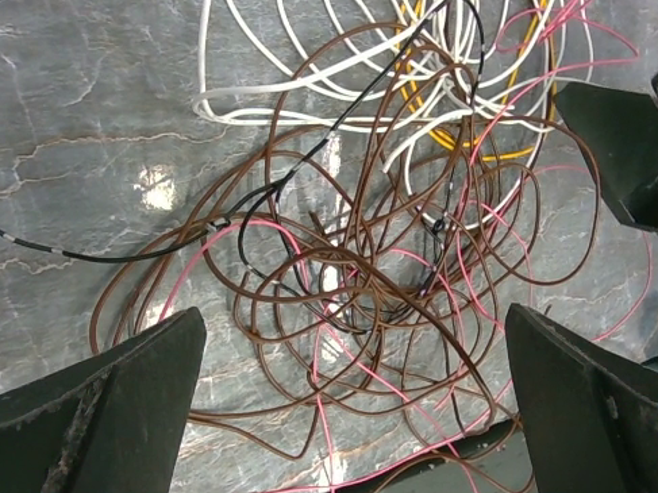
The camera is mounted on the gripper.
Which one is more in the foreground, point (107,393) or point (534,47)? point (107,393)
Which one is more in the foreground, point (235,490) or point (626,14)? point (235,490)
Which one is more in the foreground, point (141,412) or point (65,322)? point (141,412)
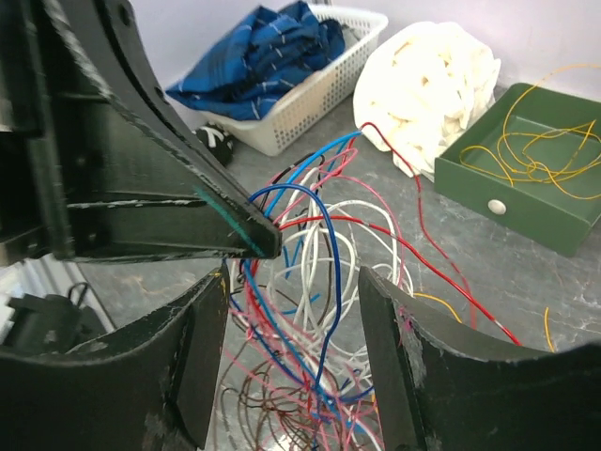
Which one is more in the foreground, point (346,126) or point (596,209)? point (596,209)
Which one is more in the foreground, point (467,213) or point (28,25)? point (28,25)
Which one is more in the foreground, point (513,60) or point (547,231)? point (547,231)
